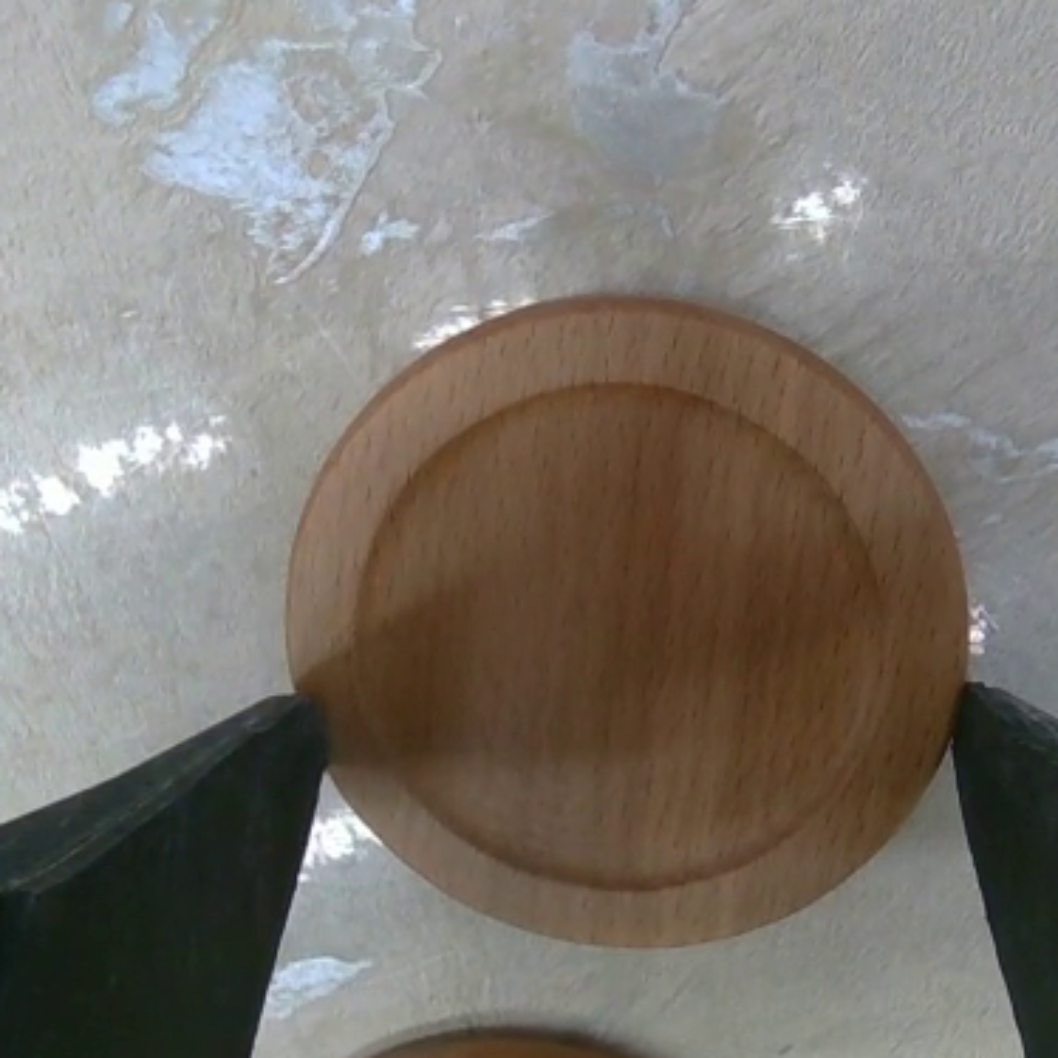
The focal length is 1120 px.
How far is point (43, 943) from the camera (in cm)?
8.2
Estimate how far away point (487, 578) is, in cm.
14.6
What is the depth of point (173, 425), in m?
0.15
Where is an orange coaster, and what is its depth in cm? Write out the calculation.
Position in the image: (632, 606)
Endpoints: (289, 620), (966, 620)
Apparent span = 966 - 289 = 677 px
Physical span ~ 8.9 cm
Distance from the camera = focal length * physical span / apparent span = 1120 * 8.9 / 677 = 14.7 cm
